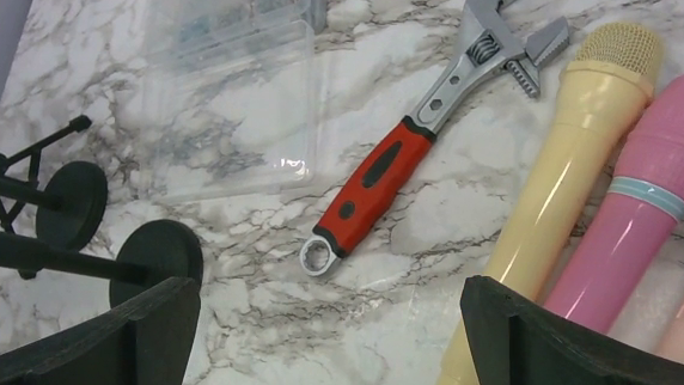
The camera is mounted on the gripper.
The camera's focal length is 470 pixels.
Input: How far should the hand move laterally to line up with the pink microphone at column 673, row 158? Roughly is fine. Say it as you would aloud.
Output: Right one hundred sixty-two millimetres
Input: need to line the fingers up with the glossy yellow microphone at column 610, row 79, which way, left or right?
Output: Right
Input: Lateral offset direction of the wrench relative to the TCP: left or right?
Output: Right
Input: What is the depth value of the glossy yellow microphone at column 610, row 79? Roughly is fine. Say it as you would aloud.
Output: Two hundred forty millimetres
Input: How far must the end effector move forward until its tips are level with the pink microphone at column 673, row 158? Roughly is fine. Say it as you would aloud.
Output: Eighty-five millimetres
